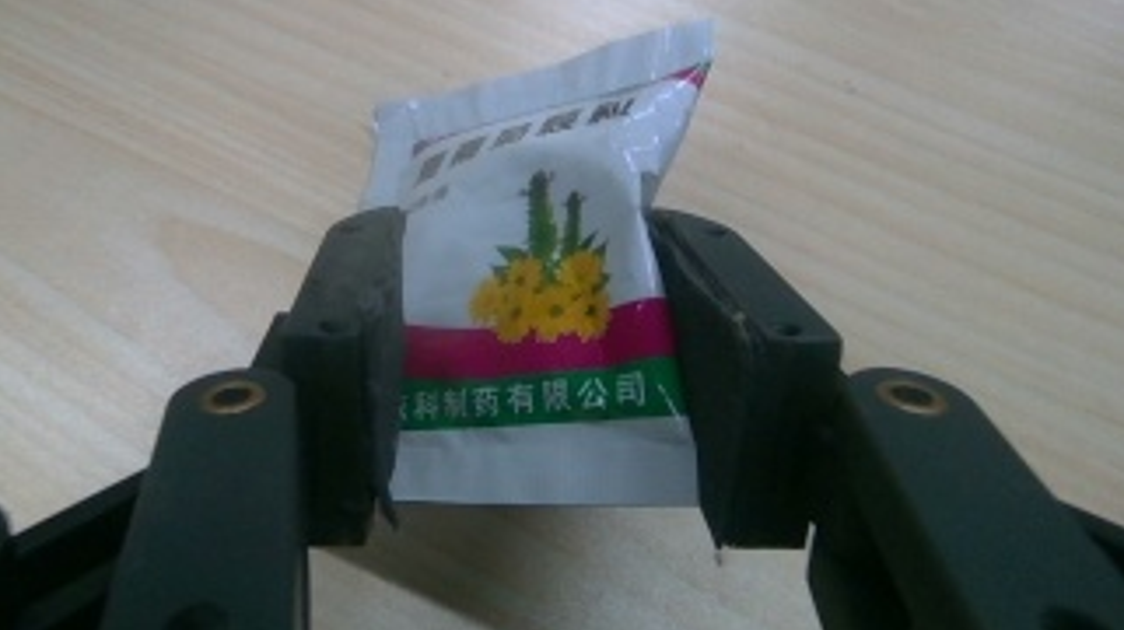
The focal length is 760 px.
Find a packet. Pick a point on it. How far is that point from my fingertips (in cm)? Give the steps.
Where the fingertips would meet: pixel (514, 261), depth ~ 11.2 cm
Packet: pixel (519, 159), depth ~ 9.4 cm
Ahead = object depth - fingertip depth = 9.4 - 11.2 = -1.8 cm
Right of the fingertips ~ -0.1 cm
Down from the fingertips ~ -1.4 cm
Distance = sqrt(ahead**2 + right**2 + down**2) = sqrt((-1.8)**2 + (-0.1)**2 + (-1.4)**2) = 2.3 cm
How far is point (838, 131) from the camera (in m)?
0.18
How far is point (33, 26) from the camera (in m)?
0.17
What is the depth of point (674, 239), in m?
0.09
